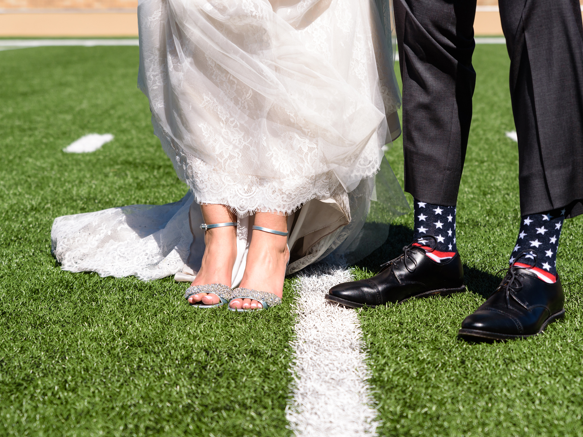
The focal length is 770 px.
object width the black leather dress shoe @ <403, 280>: 0.09 m
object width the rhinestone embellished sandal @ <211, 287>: 0.08 m
